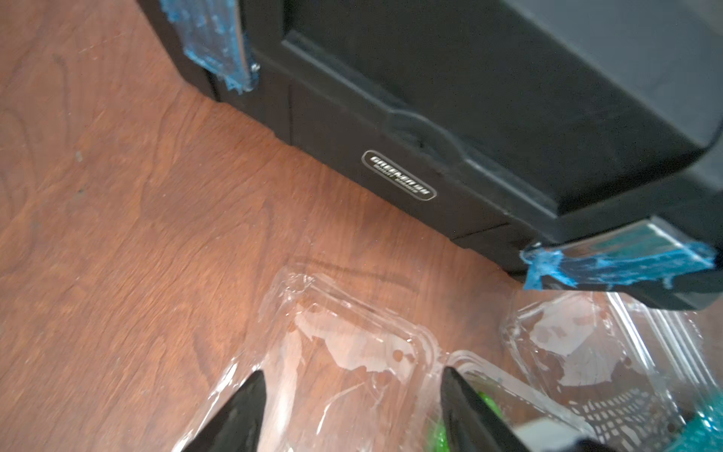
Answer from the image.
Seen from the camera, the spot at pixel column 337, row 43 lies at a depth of 11 cm.
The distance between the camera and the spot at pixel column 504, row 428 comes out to 7 cm.
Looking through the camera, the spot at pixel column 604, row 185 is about 11 cm away.
